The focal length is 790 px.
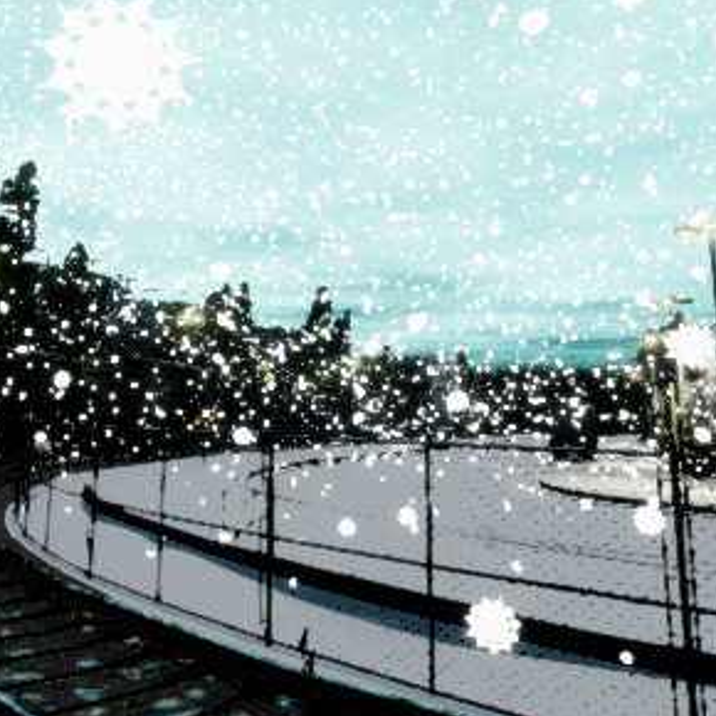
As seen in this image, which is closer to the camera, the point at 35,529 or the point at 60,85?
the point at 60,85

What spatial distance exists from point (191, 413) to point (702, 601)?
35159 millimetres

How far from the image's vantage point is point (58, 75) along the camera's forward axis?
858 mm

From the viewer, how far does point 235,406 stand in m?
49.8

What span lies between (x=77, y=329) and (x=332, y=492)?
3300 cm

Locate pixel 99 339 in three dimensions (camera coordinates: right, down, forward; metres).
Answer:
(-19.55, -1.45, 56.87)

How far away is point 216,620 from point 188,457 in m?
34.8

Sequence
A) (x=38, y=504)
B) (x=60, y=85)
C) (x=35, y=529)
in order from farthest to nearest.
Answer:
(x=38, y=504)
(x=35, y=529)
(x=60, y=85)

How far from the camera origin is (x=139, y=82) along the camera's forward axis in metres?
0.89

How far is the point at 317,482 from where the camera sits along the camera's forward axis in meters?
32.2

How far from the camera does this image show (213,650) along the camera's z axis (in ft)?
23.0

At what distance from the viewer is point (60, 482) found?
91.1 feet

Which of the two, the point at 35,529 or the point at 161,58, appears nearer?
the point at 161,58

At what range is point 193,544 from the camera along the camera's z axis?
48.1ft

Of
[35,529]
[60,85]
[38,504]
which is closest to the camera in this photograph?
[60,85]

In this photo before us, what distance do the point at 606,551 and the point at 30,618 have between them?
10.4 meters

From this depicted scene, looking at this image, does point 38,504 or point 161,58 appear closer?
point 161,58

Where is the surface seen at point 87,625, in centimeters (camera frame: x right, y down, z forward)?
(-284, 273, 815)

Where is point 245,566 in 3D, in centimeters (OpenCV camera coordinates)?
(-214, 365, 1448)

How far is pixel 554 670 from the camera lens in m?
8.60

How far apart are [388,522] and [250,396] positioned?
115ft

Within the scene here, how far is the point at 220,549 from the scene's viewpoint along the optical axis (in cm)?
1386

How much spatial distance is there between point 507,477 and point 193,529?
25312 mm
